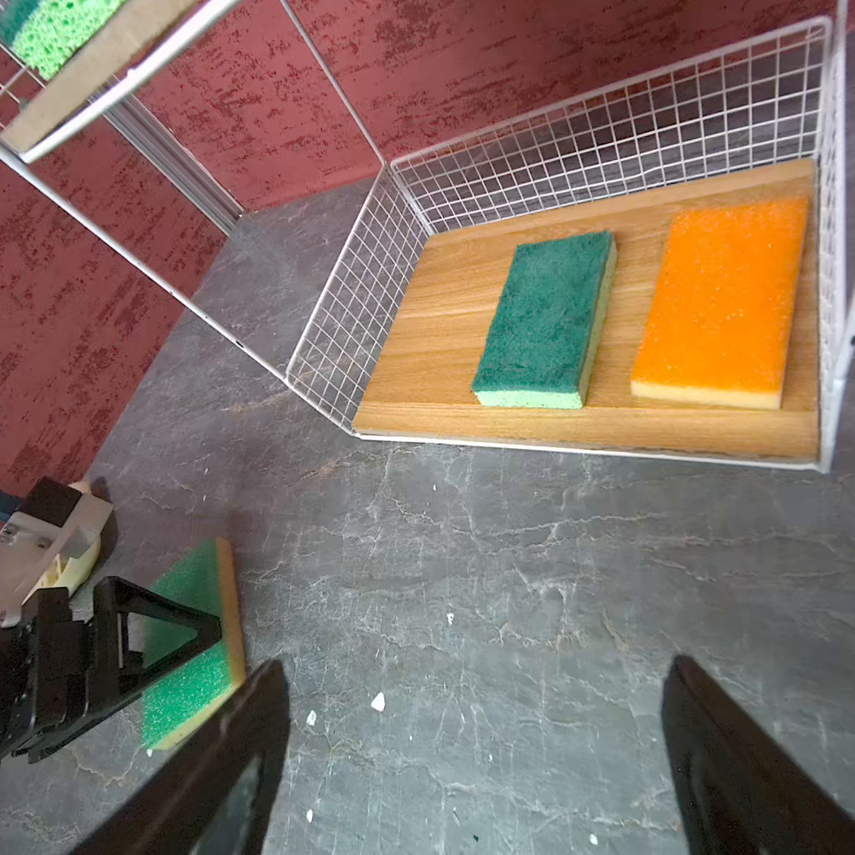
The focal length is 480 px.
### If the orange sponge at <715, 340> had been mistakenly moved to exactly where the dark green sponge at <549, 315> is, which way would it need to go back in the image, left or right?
right

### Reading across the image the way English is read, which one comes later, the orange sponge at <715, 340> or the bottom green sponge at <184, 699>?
the orange sponge

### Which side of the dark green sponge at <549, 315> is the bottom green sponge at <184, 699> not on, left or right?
right

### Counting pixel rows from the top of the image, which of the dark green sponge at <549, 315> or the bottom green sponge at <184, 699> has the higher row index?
the bottom green sponge

